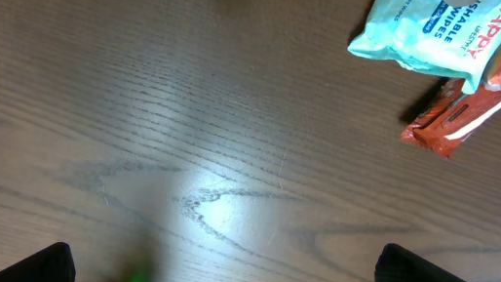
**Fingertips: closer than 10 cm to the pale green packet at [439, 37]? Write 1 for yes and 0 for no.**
0

